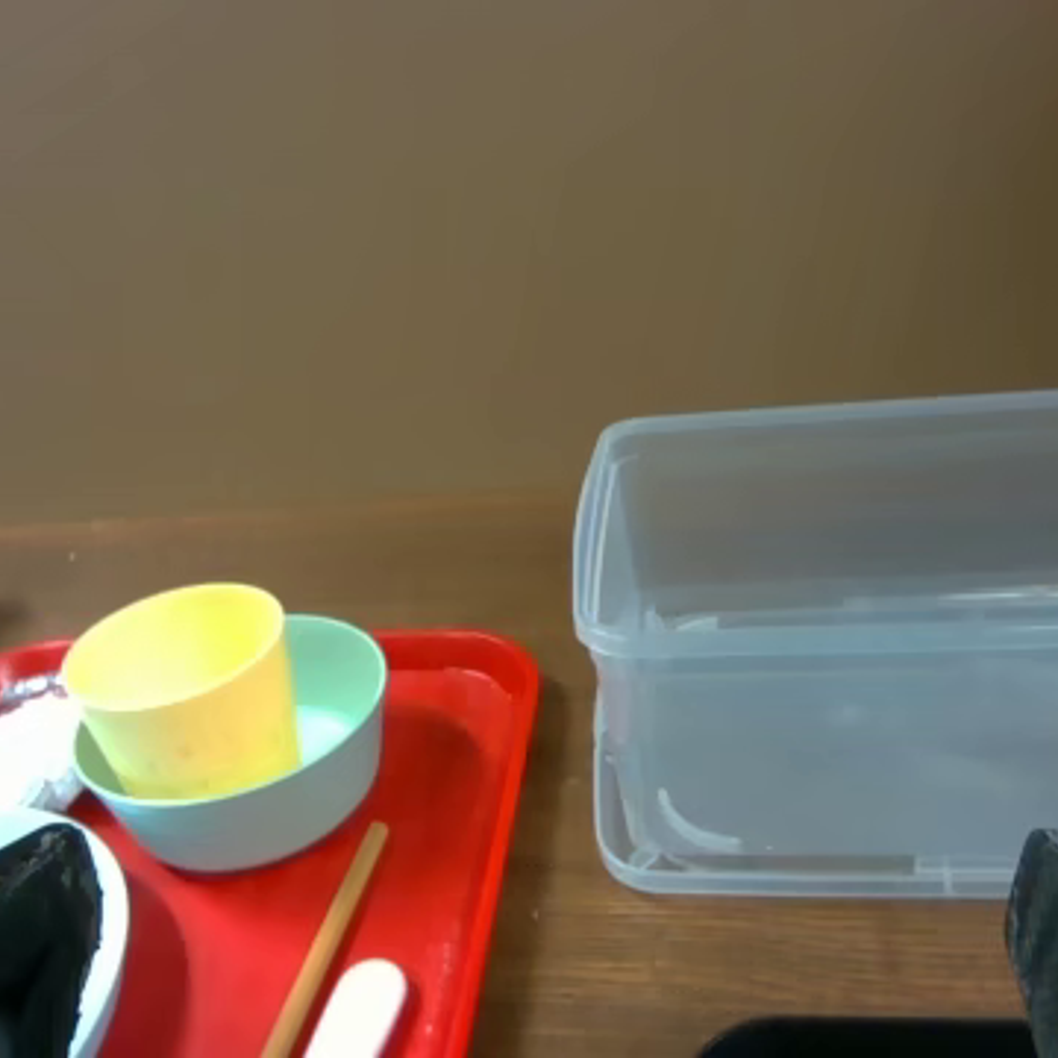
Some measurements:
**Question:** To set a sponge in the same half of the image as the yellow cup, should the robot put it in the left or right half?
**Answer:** left

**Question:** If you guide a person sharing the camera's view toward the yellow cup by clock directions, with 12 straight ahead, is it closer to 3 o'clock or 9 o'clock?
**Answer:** 9 o'clock

